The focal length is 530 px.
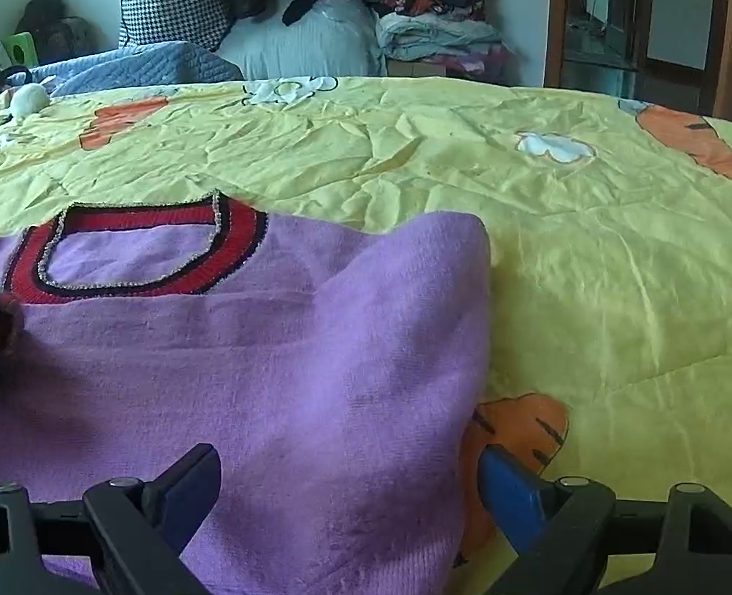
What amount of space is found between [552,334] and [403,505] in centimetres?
10.8

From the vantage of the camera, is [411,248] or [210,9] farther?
[210,9]

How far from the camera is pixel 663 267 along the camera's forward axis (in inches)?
9.80

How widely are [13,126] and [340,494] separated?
0.688m

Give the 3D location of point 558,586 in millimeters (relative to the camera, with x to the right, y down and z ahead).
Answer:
(25, 37, 59)

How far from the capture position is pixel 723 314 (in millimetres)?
217

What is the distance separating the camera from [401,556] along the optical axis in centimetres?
13.4

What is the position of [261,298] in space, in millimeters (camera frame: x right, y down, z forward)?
(-48, 0, 245)

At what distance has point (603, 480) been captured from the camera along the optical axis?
15.7cm

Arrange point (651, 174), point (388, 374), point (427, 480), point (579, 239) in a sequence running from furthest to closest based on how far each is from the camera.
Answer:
point (651, 174) > point (579, 239) > point (388, 374) > point (427, 480)

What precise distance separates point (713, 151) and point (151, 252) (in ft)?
1.484

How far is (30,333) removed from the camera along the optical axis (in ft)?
0.754

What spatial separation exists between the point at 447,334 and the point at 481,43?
6.153 feet

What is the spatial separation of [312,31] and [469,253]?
170.6 centimetres

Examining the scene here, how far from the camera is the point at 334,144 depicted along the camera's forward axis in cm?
40.1

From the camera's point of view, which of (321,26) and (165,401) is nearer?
(165,401)

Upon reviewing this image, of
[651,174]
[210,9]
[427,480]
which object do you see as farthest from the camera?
[210,9]

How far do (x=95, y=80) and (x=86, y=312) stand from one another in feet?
2.382

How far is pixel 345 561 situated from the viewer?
0.443 ft

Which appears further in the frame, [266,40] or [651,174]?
[266,40]

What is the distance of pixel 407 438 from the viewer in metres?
0.158

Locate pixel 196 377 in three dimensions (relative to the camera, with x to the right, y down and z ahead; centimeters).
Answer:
(-6.8, 3.2, 20.6)

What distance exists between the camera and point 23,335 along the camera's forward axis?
228 millimetres
